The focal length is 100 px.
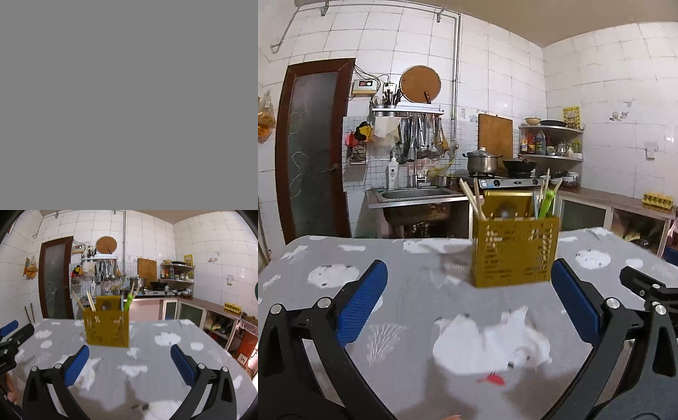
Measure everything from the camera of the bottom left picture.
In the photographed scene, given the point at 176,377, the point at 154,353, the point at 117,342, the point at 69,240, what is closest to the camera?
the point at 176,377

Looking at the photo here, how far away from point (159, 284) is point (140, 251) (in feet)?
2.65

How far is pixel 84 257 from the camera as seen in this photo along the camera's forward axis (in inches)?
49.12

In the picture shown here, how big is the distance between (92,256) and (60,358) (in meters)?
1.57

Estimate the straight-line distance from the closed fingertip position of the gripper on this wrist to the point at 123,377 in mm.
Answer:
141

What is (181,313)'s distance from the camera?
1.53 meters

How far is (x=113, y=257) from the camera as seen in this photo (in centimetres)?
144.2

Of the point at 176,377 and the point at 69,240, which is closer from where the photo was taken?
the point at 176,377

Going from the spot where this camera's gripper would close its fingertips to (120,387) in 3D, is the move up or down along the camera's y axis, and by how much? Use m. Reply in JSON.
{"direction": "down", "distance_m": 0.124}

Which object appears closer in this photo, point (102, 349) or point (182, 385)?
point (182, 385)

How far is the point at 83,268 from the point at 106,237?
0.74 meters

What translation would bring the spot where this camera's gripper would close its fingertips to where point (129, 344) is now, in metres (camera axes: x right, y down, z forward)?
(-0.001, 0.065, 0.220)

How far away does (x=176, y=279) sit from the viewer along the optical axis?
1752 millimetres

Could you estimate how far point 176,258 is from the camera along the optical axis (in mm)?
1932

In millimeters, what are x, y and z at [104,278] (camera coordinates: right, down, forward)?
(-400, -585, 1452)

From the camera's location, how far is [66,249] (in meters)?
1.14

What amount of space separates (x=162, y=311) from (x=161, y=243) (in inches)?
62.85

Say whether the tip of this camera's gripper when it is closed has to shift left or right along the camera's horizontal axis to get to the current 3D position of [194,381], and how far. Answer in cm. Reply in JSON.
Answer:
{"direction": "right", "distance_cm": 4.8}

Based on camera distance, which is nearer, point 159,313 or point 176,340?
point 176,340

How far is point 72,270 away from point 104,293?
0.70m

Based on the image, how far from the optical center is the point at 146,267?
1749 millimetres

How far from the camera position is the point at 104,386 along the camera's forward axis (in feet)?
0.59

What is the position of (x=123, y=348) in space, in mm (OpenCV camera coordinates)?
(-20, 110, 323)

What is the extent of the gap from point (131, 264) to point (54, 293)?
149.1 centimetres

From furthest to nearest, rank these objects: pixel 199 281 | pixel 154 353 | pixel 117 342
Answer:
pixel 199 281, pixel 117 342, pixel 154 353

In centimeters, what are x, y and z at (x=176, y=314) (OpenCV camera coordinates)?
(83.3, -3.3, 159.5)

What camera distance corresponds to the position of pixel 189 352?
0.28 meters
